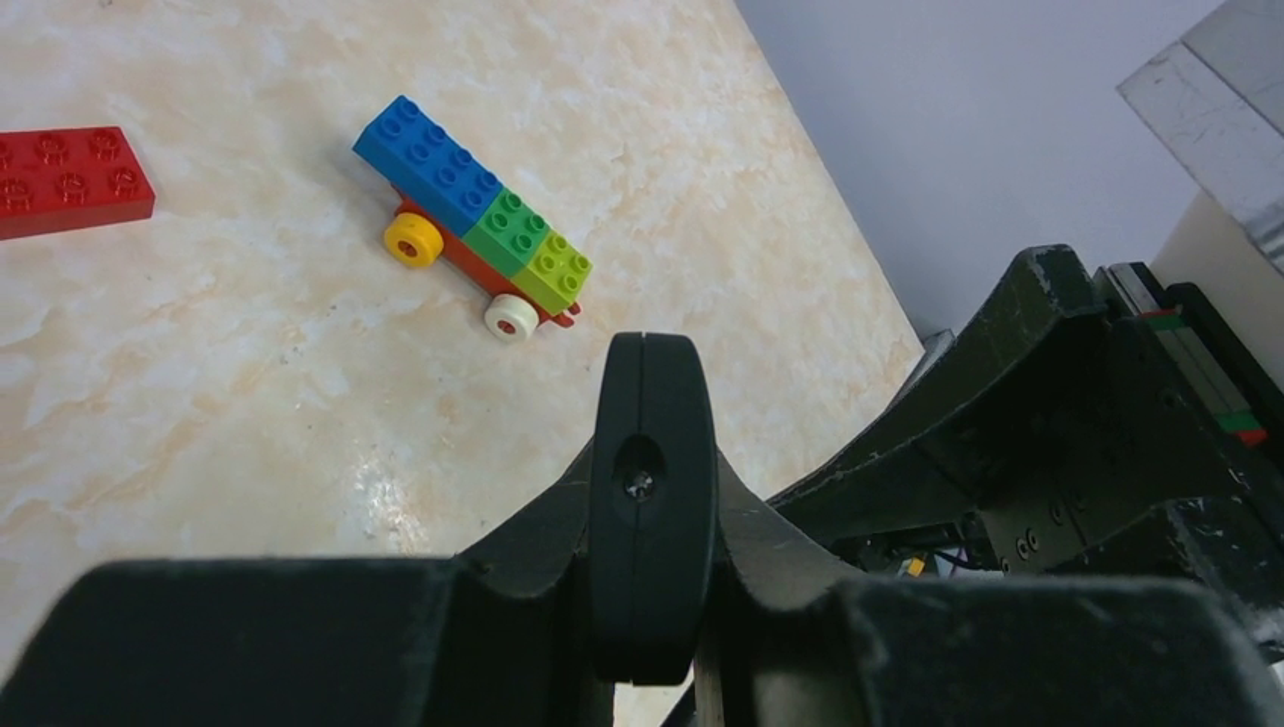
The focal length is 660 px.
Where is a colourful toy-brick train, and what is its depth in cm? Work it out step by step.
Location: (461, 220)
Endpoints: (359, 140), (568, 325)
Span in pixels = sqrt((568 - 359)^2 + (325 - 140)^2) = 279 px
True span: about 14.0 cm
Depth = focal length * true span / span in pixels = 660 * 14.0 / 279 = 33.1 cm
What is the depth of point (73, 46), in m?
0.27
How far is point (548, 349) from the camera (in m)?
0.39
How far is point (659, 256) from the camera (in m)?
0.47
